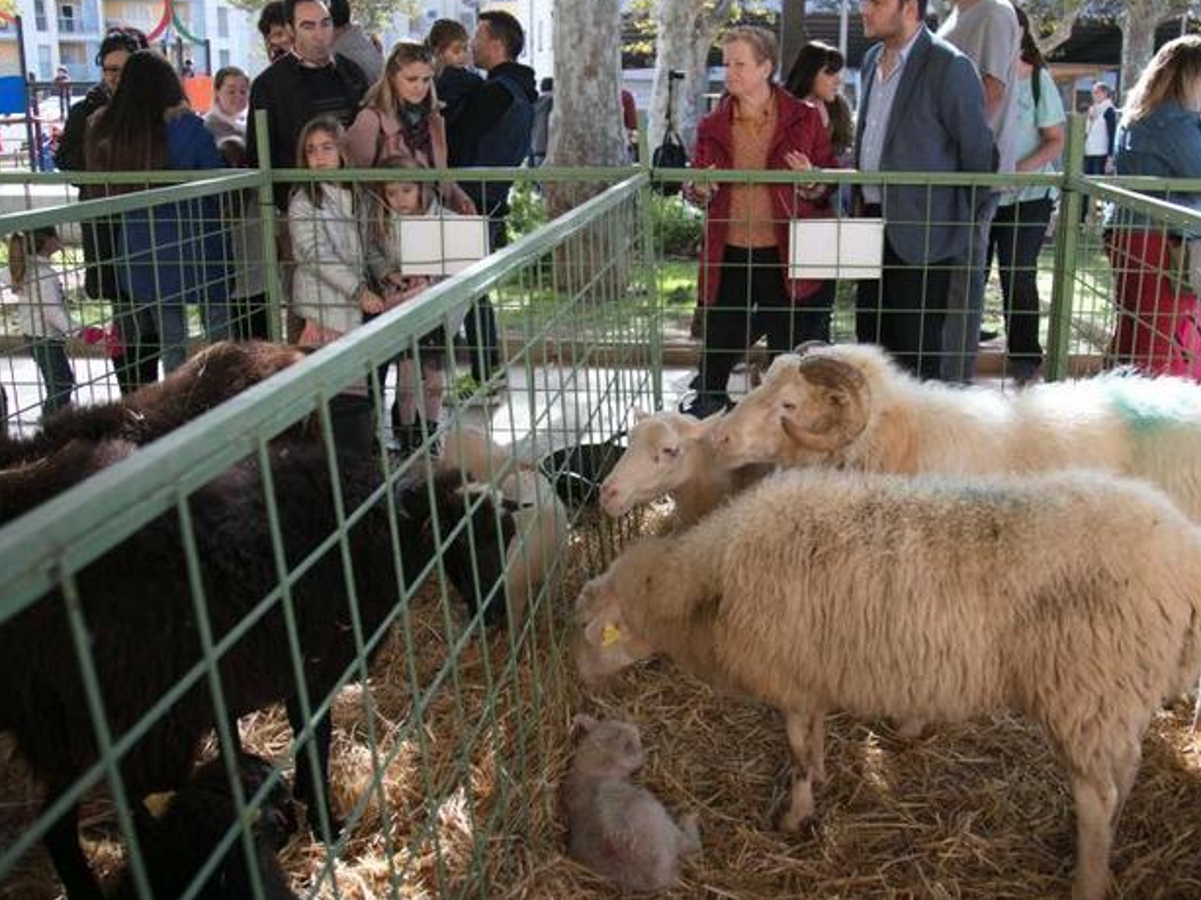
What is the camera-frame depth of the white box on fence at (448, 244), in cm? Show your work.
Edge pixels: (396, 243), (489, 243)
Real span parallel to the image plane: about 37.9 cm
Span in the image = 489 - 396 = 93 px
Focal length: about 1180 px
Distance from the camera = focal length * real span / span in the image = 1180 * 37.9 / 93 = 480.9 cm
